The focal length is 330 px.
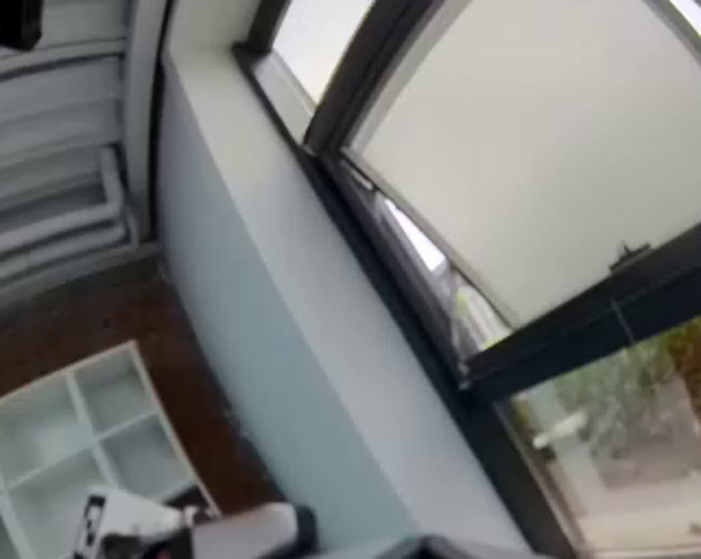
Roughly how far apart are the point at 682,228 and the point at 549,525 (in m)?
0.851

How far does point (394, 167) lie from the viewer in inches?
39.13

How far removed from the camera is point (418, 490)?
582 millimetres

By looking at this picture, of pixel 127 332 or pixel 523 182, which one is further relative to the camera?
pixel 127 332

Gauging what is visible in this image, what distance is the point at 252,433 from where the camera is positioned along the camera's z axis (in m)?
1.462

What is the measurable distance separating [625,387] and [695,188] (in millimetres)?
513

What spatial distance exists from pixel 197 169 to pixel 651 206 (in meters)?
1.241

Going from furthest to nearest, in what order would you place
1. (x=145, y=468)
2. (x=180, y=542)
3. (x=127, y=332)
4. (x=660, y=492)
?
(x=127, y=332) → (x=145, y=468) → (x=660, y=492) → (x=180, y=542)

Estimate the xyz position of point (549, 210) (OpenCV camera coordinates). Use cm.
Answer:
(48.7, -19.9, 75.9)

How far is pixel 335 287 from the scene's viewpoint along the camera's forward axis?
2.706 ft

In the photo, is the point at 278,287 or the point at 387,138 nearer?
the point at 278,287

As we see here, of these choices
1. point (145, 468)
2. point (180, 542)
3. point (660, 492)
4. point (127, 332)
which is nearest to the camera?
point (180, 542)

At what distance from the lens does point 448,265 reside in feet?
3.150

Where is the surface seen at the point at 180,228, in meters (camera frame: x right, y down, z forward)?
(-0.739, -0.246, 1.456)

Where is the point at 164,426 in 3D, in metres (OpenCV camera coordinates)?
(-0.759, 0.529, 1.169)

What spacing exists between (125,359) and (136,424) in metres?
0.311

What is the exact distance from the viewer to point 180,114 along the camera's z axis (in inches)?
44.47

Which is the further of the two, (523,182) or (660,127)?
(523,182)

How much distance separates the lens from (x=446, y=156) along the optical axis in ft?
2.887

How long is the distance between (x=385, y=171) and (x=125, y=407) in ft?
4.915

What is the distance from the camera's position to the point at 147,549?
135mm

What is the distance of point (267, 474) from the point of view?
1480 mm

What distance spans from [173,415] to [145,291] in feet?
2.425
